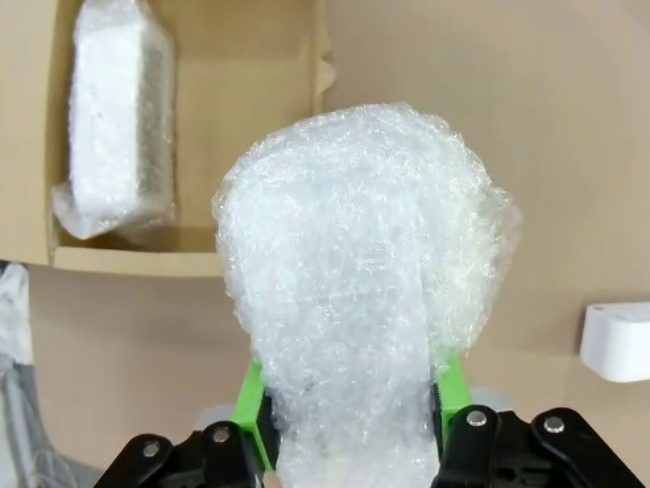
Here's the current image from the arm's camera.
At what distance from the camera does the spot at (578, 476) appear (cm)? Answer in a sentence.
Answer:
The distance from the camera to the spot at (578, 476) is 8.0 cm.
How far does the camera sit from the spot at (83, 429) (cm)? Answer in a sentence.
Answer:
The depth of the spot at (83, 429) is 40.5 cm.
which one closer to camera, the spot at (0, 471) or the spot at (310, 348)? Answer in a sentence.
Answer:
In the depth comparison of the spot at (0, 471) and the spot at (310, 348), the closer one is the spot at (310, 348).
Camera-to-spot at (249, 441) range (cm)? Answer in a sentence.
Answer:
The spot at (249, 441) is at a depth of 11.0 cm.
